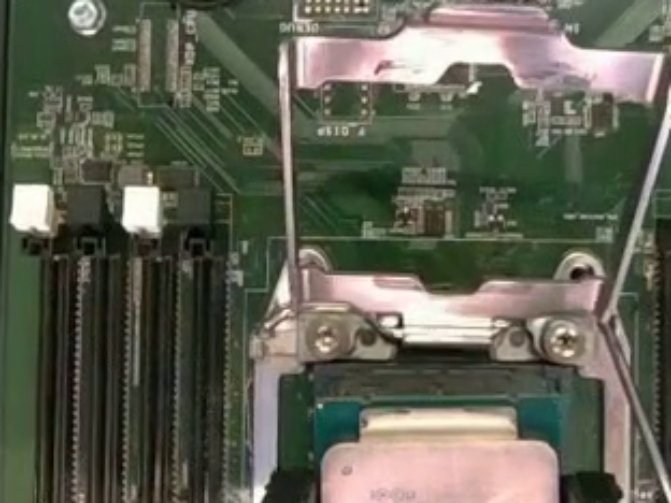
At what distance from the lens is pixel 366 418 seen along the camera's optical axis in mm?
160

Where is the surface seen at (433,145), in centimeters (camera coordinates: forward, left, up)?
(17.3, -2.0, 2.2)

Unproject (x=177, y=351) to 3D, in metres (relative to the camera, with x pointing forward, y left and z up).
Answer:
(0.175, 0.031, -0.020)

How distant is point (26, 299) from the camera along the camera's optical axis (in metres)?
0.176

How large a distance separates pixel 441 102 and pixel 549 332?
51 mm

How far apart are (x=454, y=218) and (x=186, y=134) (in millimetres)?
58

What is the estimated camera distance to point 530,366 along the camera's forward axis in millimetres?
166

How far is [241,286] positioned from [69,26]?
0.064 meters

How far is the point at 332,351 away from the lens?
0.170m

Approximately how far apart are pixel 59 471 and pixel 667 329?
125 mm

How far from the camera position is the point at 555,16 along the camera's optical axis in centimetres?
17.0

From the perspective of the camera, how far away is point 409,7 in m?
0.172

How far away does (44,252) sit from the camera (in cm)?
17.0

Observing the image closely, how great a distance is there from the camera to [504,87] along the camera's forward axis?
0.172m

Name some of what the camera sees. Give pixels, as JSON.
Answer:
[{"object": "cpu cover", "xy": [459, 56]}]
